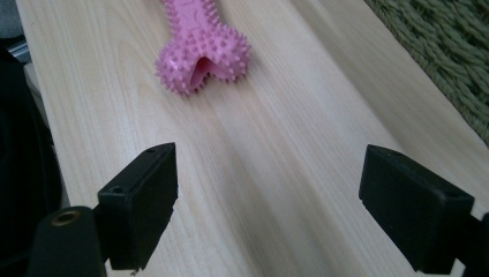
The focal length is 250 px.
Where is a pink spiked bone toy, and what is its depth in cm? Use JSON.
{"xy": [205, 50], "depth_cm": 14.6}
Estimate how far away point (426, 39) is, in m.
0.14
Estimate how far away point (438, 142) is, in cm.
14.1
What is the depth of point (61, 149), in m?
0.17
